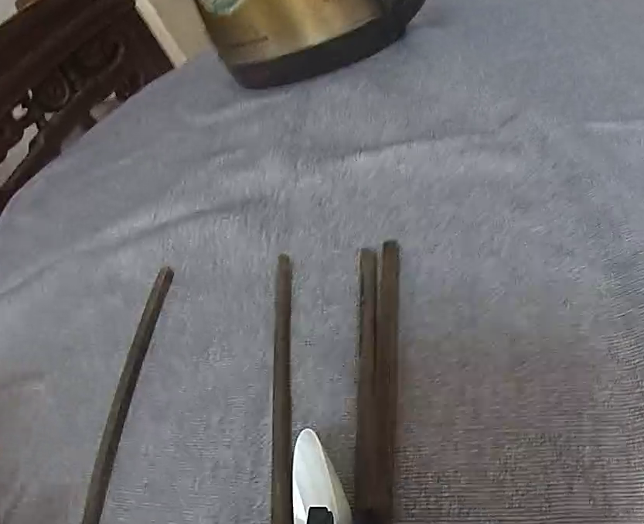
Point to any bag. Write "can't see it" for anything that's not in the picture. can't see it
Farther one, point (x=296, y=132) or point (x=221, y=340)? point (x=296, y=132)
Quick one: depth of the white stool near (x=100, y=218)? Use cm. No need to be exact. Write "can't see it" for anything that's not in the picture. can't see it
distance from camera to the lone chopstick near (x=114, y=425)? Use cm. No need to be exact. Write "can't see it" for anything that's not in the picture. 18
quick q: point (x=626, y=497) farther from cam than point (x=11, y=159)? no
